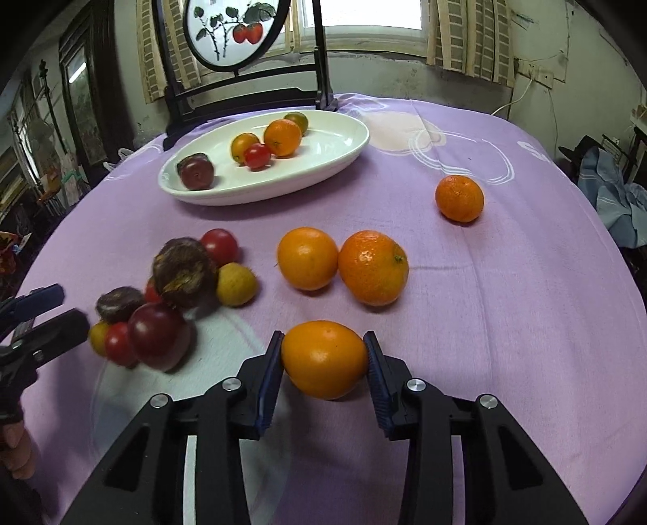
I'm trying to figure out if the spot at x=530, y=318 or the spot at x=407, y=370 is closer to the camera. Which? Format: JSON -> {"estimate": "spot at x=407, y=370"}
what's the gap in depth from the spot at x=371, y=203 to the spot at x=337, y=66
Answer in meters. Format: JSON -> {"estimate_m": 0.531}
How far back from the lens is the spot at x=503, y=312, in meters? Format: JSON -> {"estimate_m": 0.131}
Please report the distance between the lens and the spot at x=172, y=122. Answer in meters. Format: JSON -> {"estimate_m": 0.398}
